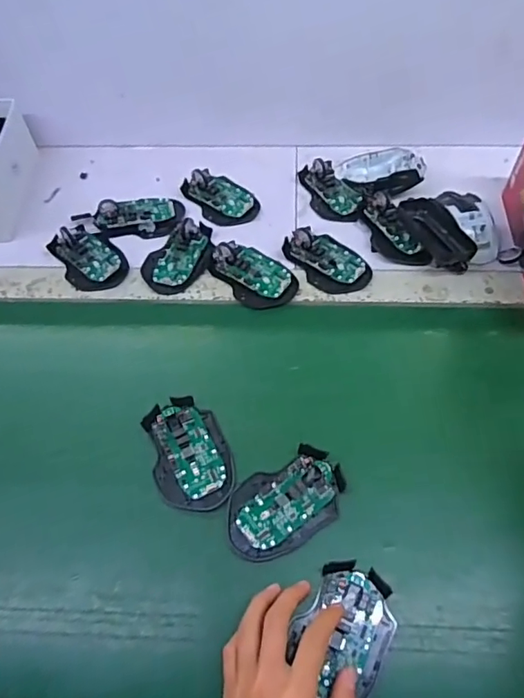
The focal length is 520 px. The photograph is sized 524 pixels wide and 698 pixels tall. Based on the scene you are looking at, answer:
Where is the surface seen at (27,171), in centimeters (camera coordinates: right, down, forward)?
(-34.0, -25.8, 74.8)

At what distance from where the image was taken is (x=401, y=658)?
41.0 centimetres

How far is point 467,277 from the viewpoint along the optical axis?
621 mm

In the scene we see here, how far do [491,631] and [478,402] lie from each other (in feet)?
0.811

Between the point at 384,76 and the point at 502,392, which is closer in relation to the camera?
the point at 502,392

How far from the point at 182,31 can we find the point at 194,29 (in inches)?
0.68

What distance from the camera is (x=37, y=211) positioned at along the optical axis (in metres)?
0.704

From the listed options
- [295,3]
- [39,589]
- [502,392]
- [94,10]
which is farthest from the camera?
[295,3]

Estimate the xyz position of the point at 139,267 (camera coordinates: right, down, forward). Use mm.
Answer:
(-153, -102, 644)

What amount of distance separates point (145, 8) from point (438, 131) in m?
0.468

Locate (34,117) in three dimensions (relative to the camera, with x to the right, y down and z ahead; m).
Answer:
(-0.331, -0.336, 0.748)

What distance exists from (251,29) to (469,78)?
33.4 cm

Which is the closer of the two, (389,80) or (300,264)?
(300,264)

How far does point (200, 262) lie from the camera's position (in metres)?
0.642

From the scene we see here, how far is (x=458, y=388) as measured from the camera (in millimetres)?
594

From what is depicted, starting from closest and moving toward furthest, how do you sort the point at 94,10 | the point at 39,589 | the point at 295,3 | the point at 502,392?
1. the point at 39,589
2. the point at 502,392
3. the point at 94,10
4. the point at 295,3

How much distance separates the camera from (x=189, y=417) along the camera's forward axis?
519 millimetres

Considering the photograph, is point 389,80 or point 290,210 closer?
point 290,210

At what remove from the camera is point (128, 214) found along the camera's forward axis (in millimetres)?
676

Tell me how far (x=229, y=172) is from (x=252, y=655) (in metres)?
0.599

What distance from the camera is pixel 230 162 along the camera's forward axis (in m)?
0.758

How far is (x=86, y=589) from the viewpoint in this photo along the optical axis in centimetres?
44.2

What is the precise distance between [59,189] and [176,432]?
0.433 m
